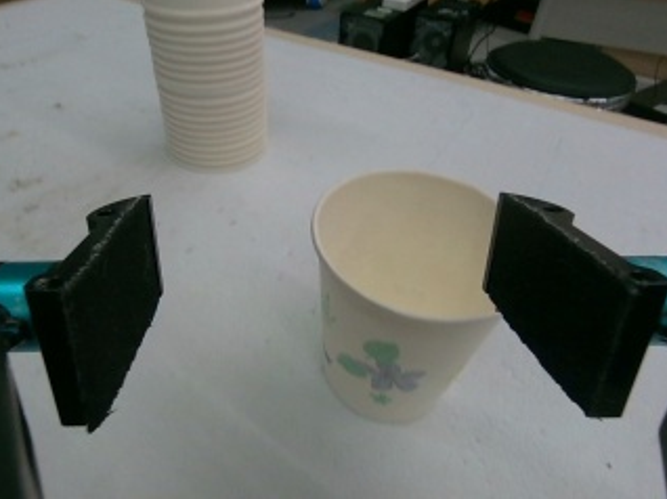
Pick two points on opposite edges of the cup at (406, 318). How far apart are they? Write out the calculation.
Actual span ~ 9.7 cm
Opposite edges: (401, 172), (411, 421)
Span in the image = sqrt((411 - 401)**2 + (421 - 172)**2) = 249 px
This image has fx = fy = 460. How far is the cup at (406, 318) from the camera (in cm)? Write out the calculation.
Depth = focal length * actual span / span in the image = 460 * 9.7 / 249 = 17.9 cm
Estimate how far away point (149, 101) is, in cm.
39.2
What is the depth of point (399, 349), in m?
0.139
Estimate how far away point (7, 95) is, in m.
0.398
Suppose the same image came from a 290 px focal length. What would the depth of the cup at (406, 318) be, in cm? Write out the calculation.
Depth = focal length * actual span / span in the image = 290 * 9.7 / 249 = 11.3 cm
